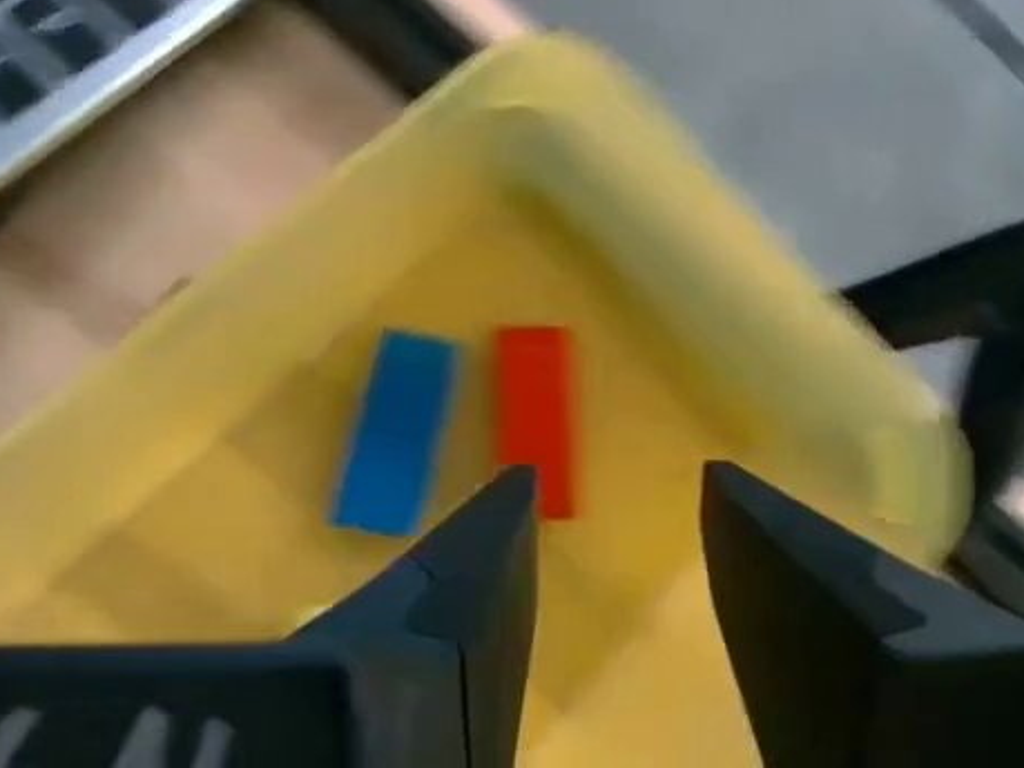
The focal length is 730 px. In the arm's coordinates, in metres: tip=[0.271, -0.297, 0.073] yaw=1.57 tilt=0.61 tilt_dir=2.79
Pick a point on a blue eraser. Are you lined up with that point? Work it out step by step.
Blue eraser: pixel (393, 432)
Going straight down, the gripper lands at: (531, 500)
Error right in the picture ≈ -0.035 m
Error up in the picture ≈ 0.016 m
Picture right, in the arm's axes = (cos(yaw), sin(yaw)) = (cos(1.57), sin(1.57)) = (0.001, 1.000)
Picture up, in the arm's axes = (-sin(yaw), cos(yaw)) = (-1.000, 0.001)
Move = error right * picture right + error up * picture up = -0.035 * (0.001, 1.000) + 0.016 * (-1.000, 0.001) = (-0.016, -0.035) m
Goal = tip + move = (0.271, -0.297) + (-0.016, -0.035) = (0.255, -0.332) m
Length of the move = sqrt((-0.016)^2 + (-0.035)^2) = 0.038 m
Lined up (within 0.02 m)? 0.038 >= 0.02, so no
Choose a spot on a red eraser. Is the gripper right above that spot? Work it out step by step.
Red eraser: pixel (536, 418)
Going straight down, the gripper lands at: (531, 500)
Error right in the picture ≈ -0.001 m
Error up in the picture ≈ 0.020 m
Picture right, in the arm's axes = (cos(yaw), sin(yaw)) = (cos(1.57), sin(1.57)) = (0.001, 1.000)
Picture up, in the arm's axes = (-sin(yaw), cos(yaw)) = (-1.000, 0.001)
Move = error right * picture right + error up * picture up = -0.001 * (0.001, 1.000) + 0.020 * (-1.000, 0.001) = (-0.020, -0.001) m
Goal = tip + move = (0.271, -0.297) + (-0.020, -0.001) = (0.251, -0.298) m
Length of the move = sqrt((-0.020)^2 + (-0.001)^2) = 0.02002 m
Lined up (within 0.02 m)? 0.02002 >= 0.02, so no
